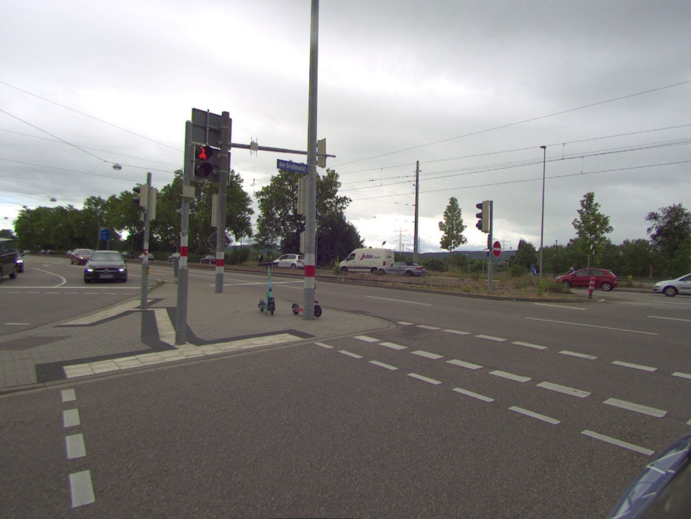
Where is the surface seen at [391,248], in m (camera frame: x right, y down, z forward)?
(4.39, -1.04, 42.32)

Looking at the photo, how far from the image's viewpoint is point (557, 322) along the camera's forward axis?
10.2 metres

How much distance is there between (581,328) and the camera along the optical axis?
9.21m

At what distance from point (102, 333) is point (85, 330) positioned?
0.69 meters

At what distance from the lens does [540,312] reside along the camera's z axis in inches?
468

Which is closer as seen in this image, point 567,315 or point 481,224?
point 567,315

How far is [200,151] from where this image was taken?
691cm

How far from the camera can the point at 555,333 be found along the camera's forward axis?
857 cm

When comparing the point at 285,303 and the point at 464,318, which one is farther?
the point at 285,303

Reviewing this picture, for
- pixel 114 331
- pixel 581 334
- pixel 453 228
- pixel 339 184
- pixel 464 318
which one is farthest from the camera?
pixel 339 184

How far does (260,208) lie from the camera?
61.9 metres

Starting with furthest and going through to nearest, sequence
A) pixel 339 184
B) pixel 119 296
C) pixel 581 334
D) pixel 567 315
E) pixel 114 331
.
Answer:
1. pixel 339 184
2. pixel 119 296
3. pixel 567 315
4. pixel 581 334
5. pixel 114 331

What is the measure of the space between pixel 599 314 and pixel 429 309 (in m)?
4.51

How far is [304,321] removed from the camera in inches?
360

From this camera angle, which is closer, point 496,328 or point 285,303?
point 496,328

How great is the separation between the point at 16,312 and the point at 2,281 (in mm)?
12074

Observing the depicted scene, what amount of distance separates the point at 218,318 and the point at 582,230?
38.9 metres

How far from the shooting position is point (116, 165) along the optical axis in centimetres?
3417

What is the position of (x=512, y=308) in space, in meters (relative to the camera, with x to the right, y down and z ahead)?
(4.76, 1.34, 12.66)

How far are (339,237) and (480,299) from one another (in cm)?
4147

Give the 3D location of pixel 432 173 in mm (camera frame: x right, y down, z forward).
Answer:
(4994, -4834, 25327)

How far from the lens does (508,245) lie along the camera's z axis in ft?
55.3

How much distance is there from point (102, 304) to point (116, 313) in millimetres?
2227
